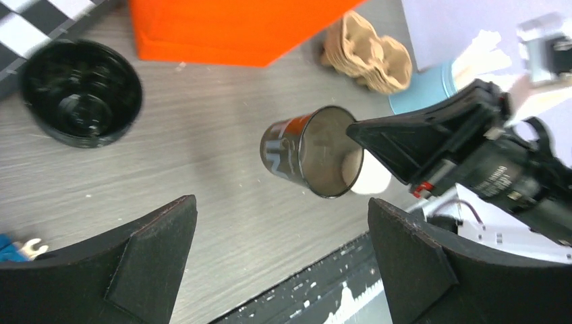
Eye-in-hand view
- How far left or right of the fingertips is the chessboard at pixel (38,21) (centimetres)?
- left 27.7 cm
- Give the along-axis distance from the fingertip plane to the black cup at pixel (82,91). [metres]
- approximately 0.171 m
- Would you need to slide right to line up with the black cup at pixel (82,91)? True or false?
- false
